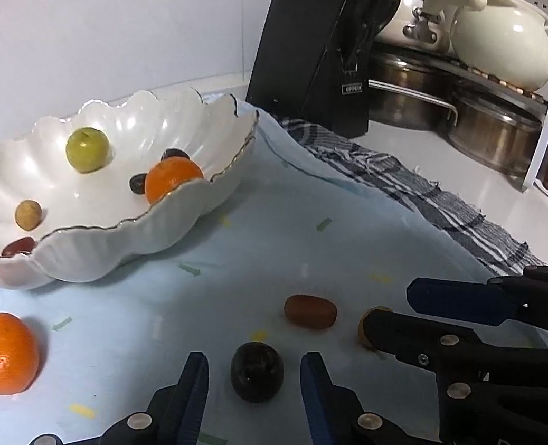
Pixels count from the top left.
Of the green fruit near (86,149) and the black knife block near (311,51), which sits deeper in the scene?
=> The black knife block.
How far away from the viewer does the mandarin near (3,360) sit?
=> ~109 millimeters.
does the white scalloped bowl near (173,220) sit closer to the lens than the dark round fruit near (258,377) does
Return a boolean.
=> False
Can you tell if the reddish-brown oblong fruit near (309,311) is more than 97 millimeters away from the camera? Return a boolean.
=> True
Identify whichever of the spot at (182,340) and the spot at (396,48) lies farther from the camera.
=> The spot at (396,48).
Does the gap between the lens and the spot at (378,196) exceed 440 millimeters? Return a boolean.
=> False
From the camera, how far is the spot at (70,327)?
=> ~158 millimeters.
